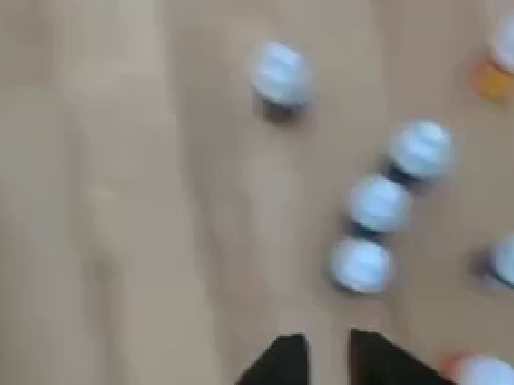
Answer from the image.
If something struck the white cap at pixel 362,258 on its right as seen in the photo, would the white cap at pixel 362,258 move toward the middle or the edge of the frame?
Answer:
the middle
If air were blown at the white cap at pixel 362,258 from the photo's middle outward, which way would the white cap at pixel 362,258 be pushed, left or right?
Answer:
right
